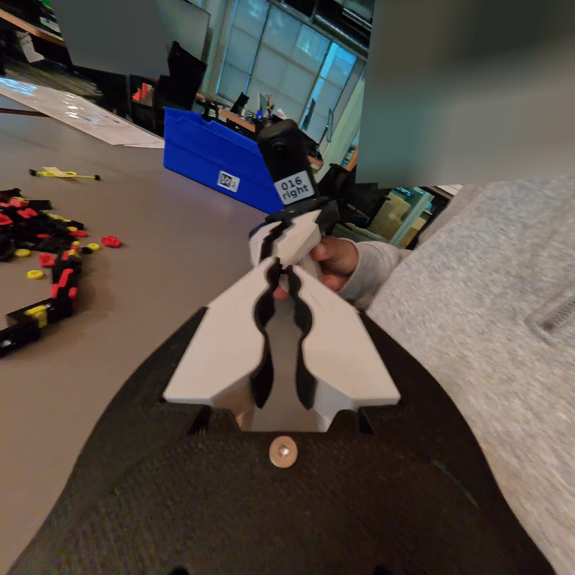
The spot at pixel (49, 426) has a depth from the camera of 4.8 in.
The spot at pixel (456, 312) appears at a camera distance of 8.6 in.
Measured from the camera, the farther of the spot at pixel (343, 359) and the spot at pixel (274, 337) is the spot at pixel (274, 337).
